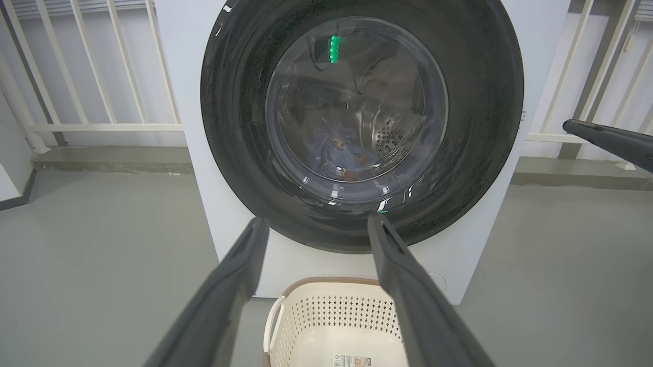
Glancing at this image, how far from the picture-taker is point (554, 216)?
913 mm

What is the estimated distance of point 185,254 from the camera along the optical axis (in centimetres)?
75.5

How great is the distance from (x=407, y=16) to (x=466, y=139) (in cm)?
18.9

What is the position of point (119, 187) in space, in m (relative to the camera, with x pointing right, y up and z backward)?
(-0.979, -0.042, -1.145)

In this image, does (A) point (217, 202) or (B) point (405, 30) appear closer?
(B) point (405, 30)

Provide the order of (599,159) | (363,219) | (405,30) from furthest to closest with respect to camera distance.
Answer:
1. (599,159)
2. (363,219)
3. (405,30)

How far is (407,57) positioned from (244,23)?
0.755ft

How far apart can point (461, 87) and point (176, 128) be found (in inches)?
48.68

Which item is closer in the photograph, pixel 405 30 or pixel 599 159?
pixel 405 30

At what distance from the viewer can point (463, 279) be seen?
53.2 cm

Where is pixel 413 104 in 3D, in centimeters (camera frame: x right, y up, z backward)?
(13.9, 11.7, -38.9)

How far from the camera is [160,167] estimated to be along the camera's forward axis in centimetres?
124.5

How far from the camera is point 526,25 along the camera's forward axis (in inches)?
12.47

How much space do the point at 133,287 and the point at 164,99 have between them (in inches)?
33.96

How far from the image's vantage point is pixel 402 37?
33.3cm

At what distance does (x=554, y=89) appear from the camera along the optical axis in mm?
1100

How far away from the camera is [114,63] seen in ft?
3.488
